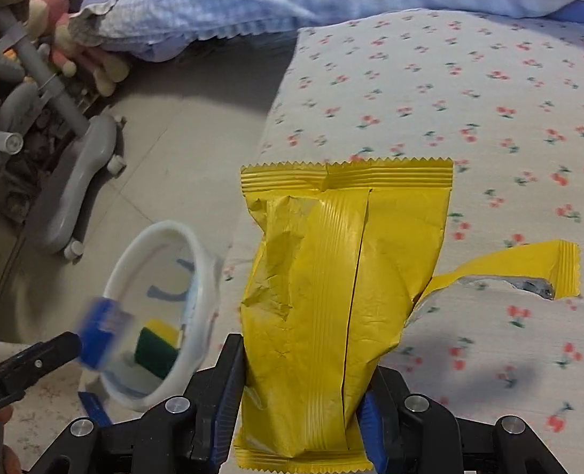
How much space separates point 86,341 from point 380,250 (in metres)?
0.209

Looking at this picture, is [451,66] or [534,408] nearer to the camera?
[534,408]

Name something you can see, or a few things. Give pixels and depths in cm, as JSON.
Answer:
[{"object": "counter", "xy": [509, 364], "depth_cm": 14.4}, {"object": "crinkled yellow foil snack wrapper", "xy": [343, 306], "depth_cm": 8.8}]

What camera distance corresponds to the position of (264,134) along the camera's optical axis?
315mm

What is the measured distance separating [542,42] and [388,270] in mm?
329

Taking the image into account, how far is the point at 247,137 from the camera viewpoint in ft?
2.620

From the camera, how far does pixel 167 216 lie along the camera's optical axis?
2.628ft

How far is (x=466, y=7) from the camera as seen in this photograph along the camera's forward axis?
0.867ft

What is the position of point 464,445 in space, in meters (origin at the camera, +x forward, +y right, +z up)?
(0.060, 0.042, -0.050)

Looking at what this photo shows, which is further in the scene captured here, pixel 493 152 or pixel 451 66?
pixel 451 66

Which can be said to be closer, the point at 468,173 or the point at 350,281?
the point at 350,281

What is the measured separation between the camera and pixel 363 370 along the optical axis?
85 mm

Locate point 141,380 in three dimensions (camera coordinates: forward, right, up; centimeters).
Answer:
(31.1, -16.6, -15.5)

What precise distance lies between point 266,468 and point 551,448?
158 mm

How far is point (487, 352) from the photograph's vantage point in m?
0.152

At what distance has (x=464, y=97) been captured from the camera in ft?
0.743

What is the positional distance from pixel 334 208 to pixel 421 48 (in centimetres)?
27.3

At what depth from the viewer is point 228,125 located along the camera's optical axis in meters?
0.855
